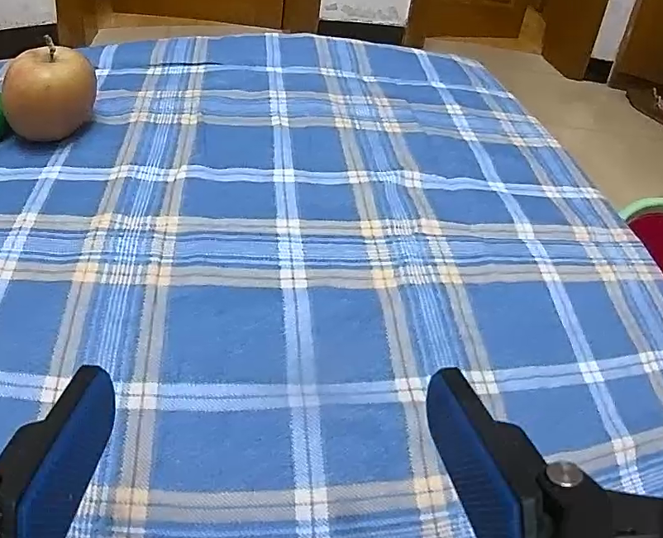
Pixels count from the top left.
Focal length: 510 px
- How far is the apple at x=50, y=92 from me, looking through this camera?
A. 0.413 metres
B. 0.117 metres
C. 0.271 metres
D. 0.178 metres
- C
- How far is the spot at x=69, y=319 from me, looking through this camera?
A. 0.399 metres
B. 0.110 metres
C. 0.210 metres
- C
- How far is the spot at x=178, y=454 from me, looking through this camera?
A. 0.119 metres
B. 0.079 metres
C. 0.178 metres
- C
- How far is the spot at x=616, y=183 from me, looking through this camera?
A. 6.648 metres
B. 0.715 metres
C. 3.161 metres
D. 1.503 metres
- D
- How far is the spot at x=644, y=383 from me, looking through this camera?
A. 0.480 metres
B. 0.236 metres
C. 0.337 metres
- B
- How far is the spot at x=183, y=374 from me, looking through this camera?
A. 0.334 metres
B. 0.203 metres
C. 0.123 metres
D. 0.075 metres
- B
